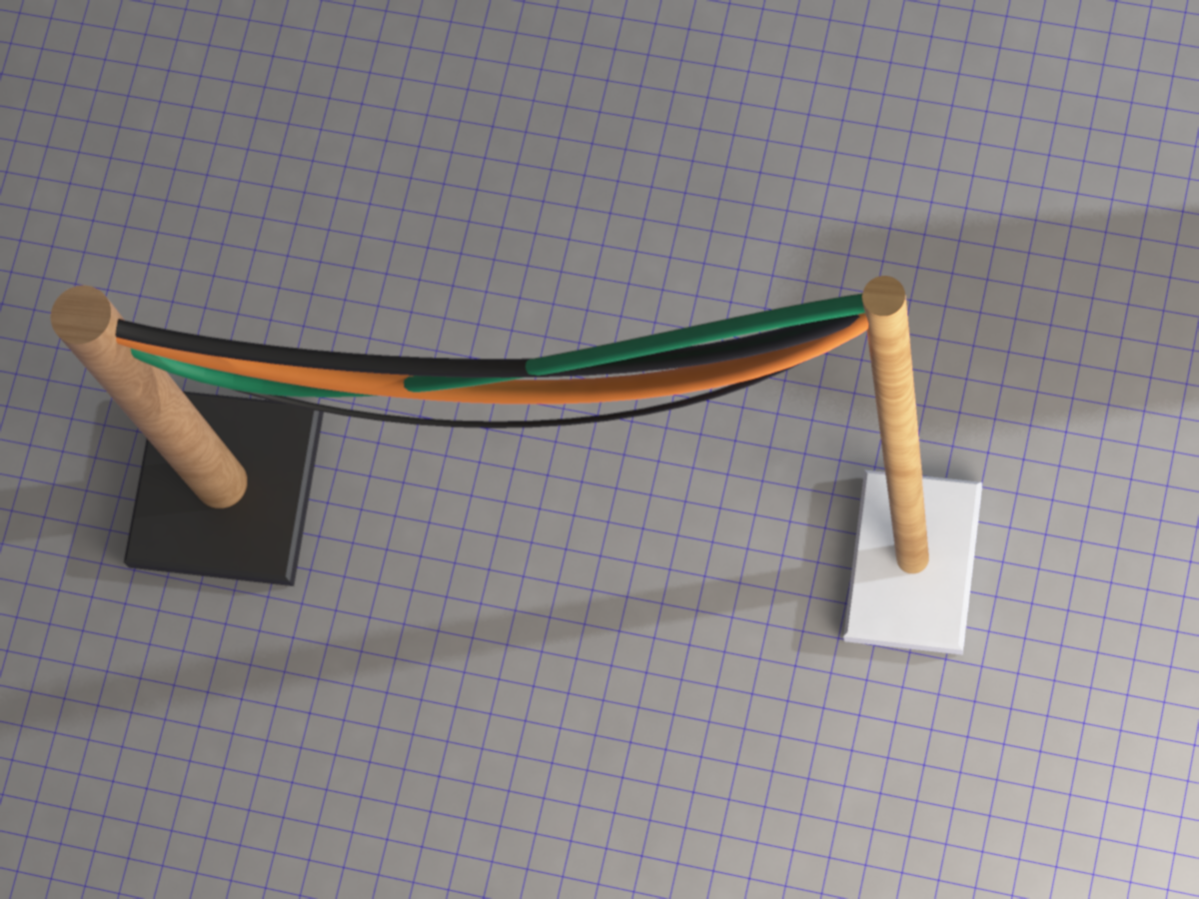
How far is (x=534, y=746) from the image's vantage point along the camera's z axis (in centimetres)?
169.2

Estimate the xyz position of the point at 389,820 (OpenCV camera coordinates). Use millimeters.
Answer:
(-106, 188, 1690)

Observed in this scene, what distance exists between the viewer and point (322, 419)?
175.1cm

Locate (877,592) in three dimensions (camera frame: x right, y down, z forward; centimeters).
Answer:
(14.0, 7.2, 167.8)

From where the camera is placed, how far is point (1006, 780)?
1659 mm

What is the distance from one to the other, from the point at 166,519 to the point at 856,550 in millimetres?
358

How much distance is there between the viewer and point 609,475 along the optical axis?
172.7 centimetres

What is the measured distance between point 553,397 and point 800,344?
0.159 meters

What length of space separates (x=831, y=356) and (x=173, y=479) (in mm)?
348

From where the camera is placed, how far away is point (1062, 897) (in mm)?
1639

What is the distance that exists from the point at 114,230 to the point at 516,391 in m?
0.395

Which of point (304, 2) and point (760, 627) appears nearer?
point (760, 627)

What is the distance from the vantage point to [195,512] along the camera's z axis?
1732 mm

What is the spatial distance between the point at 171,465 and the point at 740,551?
0.959 ft

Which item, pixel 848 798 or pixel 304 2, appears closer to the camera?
pixel 848 798

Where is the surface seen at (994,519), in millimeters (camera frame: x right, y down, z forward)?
(201, 36, 1697)

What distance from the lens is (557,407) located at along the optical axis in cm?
174.1

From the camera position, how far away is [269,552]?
1721 millimetres

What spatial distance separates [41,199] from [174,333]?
35.0 centimetres

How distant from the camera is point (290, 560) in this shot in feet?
5.641
